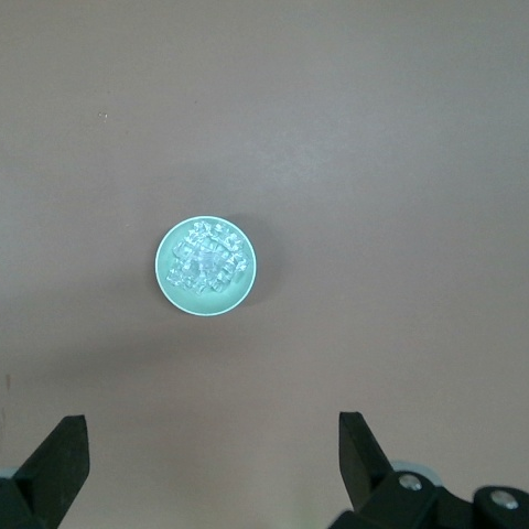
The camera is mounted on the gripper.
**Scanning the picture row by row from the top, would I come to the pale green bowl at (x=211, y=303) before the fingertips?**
Yes.

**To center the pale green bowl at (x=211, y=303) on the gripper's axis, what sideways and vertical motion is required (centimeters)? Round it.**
It's 3 centimeters left and 4 centimeters down.

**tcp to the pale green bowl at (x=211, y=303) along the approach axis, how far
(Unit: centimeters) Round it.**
I'd say 43 centimeters.

